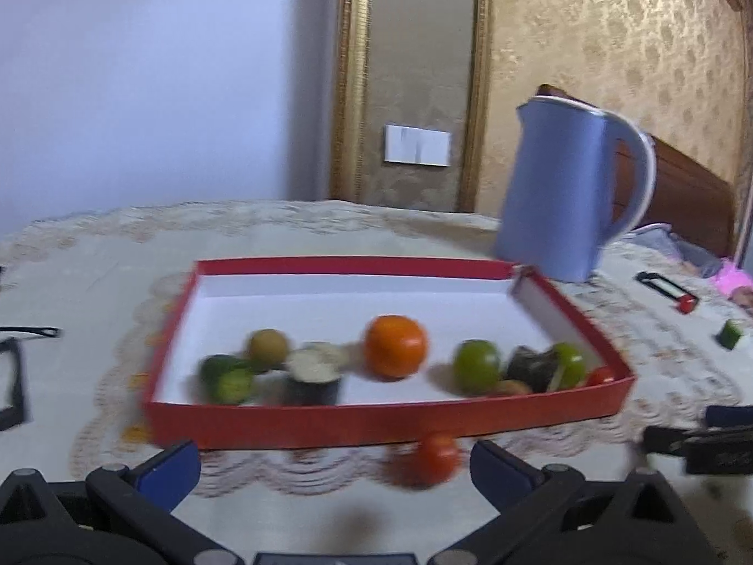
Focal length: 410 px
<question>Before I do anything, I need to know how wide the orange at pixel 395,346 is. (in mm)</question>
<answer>40 millimeters.</answer>
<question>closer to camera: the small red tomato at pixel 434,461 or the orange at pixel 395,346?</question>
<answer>The small red tomato.</answer>
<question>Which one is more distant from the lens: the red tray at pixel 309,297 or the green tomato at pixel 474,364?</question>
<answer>The red tray.</answer>
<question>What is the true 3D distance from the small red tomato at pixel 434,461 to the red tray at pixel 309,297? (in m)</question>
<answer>0.206 meters.</answer>
